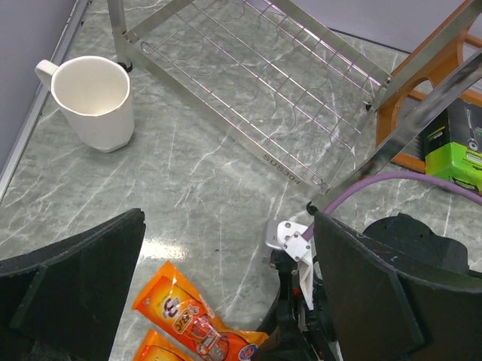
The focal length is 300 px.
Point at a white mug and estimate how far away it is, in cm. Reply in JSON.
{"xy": [94, 101], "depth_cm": 37.5}
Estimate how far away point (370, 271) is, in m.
0.083
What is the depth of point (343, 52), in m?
0.542
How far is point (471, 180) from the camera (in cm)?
49.0
